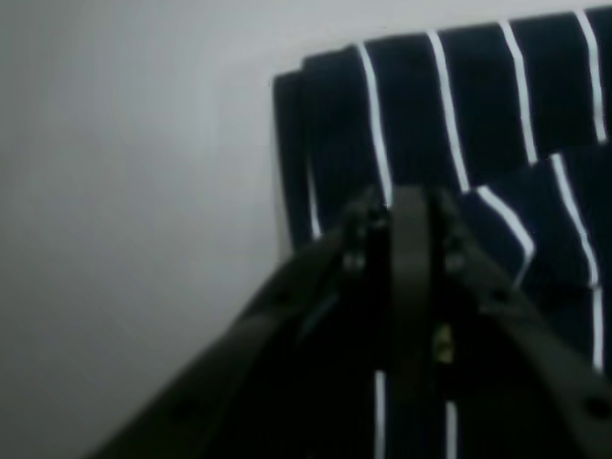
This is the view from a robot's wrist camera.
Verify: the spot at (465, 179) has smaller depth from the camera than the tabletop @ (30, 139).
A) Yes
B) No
A)
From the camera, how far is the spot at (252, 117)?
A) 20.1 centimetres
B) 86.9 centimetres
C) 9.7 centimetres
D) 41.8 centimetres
A)
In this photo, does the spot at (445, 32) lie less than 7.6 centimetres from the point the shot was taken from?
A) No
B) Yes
A)
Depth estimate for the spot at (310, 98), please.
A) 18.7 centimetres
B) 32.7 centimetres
A)
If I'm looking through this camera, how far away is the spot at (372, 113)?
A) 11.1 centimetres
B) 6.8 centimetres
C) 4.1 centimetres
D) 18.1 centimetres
D)
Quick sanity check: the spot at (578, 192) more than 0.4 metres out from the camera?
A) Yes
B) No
B)
